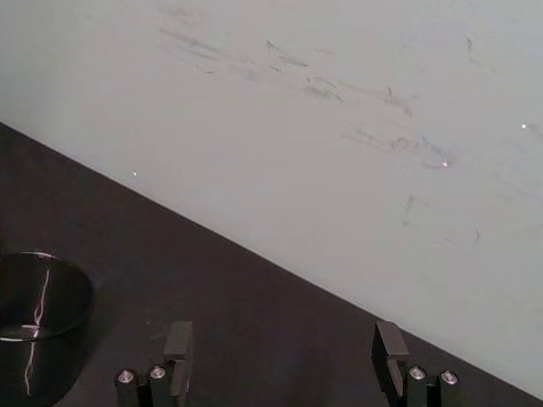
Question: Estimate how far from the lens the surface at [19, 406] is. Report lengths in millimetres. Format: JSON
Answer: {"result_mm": 225}

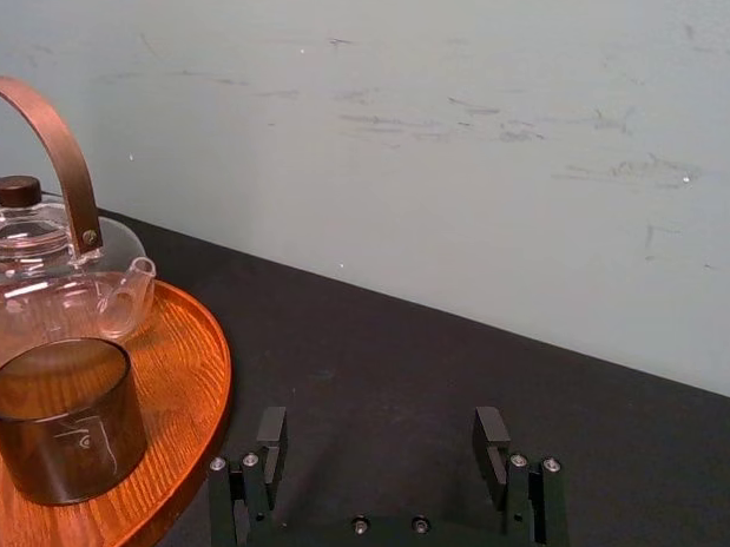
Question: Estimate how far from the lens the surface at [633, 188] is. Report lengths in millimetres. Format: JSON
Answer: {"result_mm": 335}

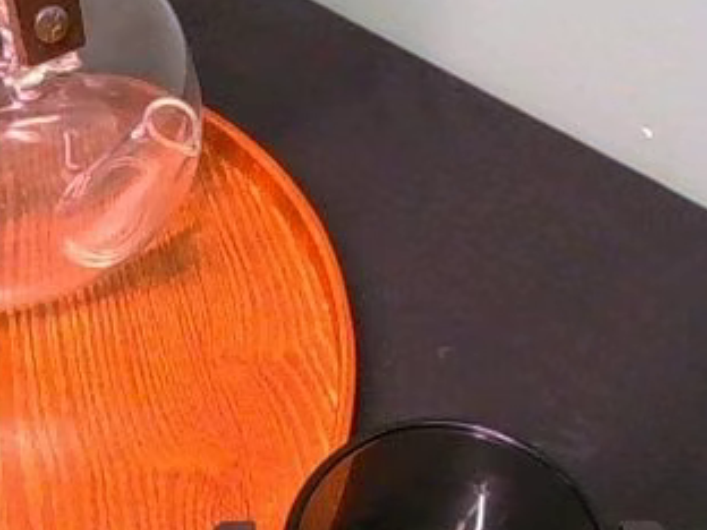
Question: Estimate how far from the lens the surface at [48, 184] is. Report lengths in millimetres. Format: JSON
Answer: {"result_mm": 251}

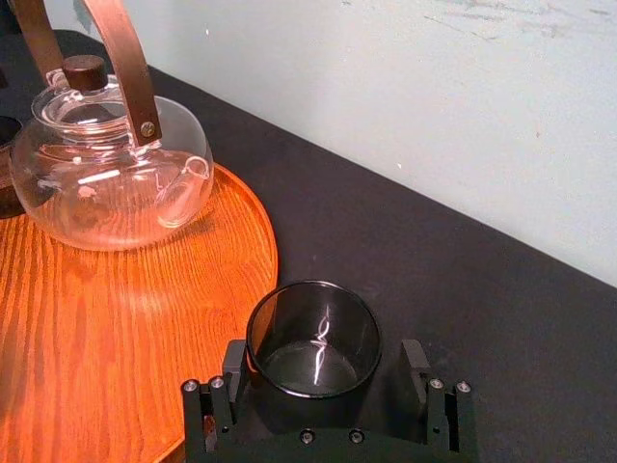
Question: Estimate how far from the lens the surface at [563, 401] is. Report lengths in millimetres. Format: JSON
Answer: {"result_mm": 222}

